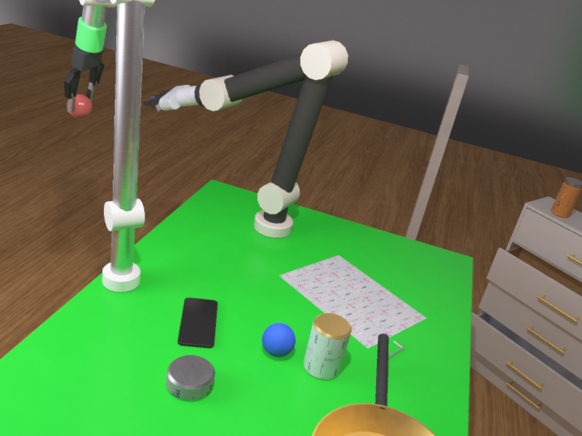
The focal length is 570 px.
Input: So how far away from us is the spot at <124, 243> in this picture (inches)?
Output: 46.7
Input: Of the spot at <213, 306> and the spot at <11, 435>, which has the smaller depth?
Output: spot at <11, 435>
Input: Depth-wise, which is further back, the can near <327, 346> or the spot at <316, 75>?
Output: spot at <316, 75>
